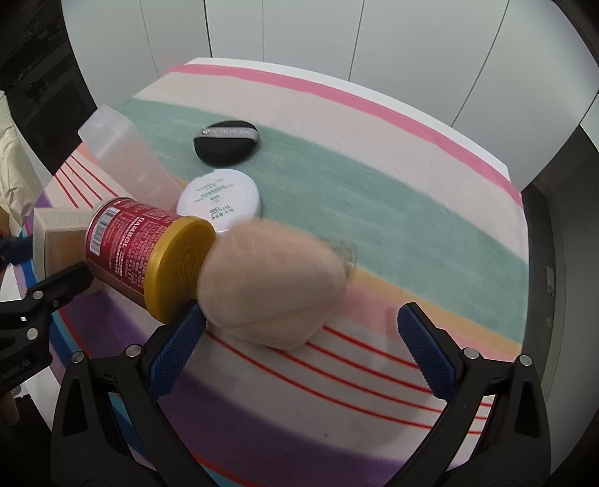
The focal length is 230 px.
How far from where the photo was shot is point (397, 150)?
0.638 feet

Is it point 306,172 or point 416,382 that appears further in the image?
point 306,172

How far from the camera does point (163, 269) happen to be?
0.260 ft

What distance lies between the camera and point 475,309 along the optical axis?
0.13 meters

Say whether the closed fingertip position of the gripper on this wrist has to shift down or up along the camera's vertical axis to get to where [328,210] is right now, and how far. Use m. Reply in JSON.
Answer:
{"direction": "up", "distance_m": 0.054}

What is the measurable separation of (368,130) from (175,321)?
220 millimetres

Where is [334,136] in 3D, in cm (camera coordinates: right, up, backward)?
(3.1, 9.0, -19.5)

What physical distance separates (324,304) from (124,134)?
131 millimetres

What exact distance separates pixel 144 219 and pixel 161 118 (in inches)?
7.64

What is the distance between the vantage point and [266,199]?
0.526ft

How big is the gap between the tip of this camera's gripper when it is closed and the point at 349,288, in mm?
29

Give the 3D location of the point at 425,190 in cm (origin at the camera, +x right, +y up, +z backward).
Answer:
(10.7, 3.9, -17.4)

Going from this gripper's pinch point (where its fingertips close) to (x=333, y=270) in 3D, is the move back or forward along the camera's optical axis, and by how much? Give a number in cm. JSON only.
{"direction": "back", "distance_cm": 4.2}

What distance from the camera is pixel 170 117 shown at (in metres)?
0.21

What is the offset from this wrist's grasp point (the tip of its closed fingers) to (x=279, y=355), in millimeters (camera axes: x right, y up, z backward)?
(-13, -30, 14)

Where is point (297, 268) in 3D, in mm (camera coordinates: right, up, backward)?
(-1, -11, -81)

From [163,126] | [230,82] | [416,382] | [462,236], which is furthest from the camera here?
[230,82]

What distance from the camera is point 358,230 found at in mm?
153

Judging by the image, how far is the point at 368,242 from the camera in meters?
0.15

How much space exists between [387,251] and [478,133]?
0.90 m

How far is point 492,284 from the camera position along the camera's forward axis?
0.14 metres

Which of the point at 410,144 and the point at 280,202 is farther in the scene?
the point at 410,144

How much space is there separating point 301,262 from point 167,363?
0.212ft

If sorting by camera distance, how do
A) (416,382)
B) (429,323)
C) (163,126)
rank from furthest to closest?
(163,126) > (416,382) > (429,323)

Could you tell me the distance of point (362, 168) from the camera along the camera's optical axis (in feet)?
0.59

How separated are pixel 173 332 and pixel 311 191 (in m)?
0.13

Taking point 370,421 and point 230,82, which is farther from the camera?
point 230,82
